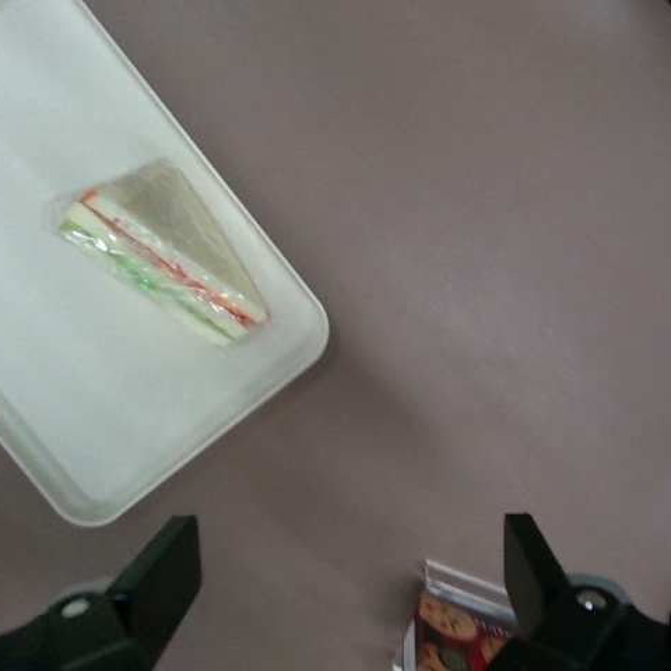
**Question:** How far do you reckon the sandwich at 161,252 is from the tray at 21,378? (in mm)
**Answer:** Around 197 millimetres

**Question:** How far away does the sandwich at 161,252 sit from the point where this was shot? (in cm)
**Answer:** Around 33.6 centimetres

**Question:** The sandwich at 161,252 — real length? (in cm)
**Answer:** Around 14.5 centimetres

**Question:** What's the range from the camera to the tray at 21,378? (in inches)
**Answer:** Around 16.8 inches

